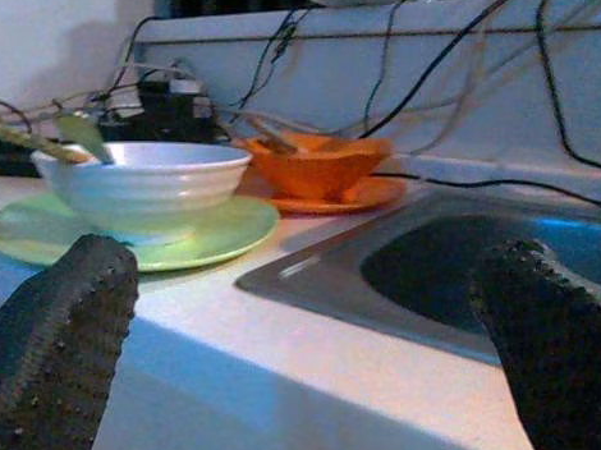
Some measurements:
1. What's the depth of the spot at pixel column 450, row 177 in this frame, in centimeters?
approx. 69 cm
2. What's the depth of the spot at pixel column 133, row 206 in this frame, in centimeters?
approx. 34 cm
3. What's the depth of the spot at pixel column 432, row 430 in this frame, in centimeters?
approx. 20 cm
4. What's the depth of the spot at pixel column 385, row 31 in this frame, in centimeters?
approx. 69 cm
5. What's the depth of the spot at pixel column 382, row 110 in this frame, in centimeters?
approx. 72 cm
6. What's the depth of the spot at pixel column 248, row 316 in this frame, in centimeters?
approx. 29 cm
